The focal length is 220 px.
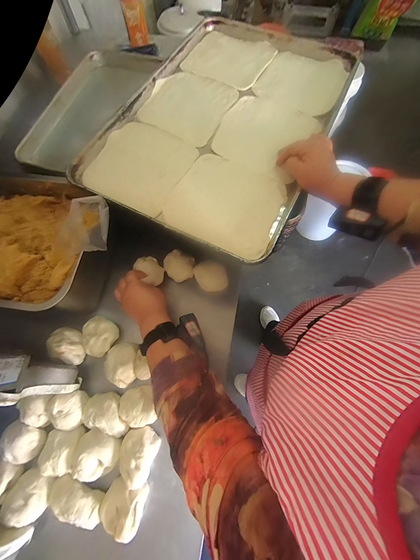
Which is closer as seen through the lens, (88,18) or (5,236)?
(5,236)

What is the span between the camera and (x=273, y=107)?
479mm

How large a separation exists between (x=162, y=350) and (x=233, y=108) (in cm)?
50.6

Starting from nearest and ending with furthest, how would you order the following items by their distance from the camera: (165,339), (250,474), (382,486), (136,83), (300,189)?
(382,486) → (250,474) → (165,339) → (300,189) → (136,83)

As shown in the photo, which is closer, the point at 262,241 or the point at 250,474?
the point at 250,474

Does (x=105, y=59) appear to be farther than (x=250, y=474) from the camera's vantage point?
Yes

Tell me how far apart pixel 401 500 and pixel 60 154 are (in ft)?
2.556

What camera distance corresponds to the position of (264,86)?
50.7cm

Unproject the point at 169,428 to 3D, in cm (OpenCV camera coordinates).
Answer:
(-4.8, 17.8, 27.0)

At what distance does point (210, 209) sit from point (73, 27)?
3.571ft

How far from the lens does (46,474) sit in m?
0.374

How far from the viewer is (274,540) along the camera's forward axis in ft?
0.492

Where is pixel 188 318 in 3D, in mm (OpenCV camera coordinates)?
(-39, 70, 407)

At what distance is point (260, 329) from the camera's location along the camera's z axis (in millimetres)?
1240

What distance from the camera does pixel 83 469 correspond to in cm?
37.2

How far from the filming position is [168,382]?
0.984 ft

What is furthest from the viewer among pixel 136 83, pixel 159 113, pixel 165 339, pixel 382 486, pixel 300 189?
pixel 136 83

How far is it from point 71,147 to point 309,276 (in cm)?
124.9

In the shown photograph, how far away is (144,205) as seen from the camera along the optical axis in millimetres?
403

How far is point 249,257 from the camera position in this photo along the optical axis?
0.373m

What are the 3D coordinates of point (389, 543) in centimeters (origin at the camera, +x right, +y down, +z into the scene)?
(9.0, 13.1, 11.2)

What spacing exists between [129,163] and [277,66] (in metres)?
0.429

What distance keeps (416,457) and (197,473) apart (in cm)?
18.4
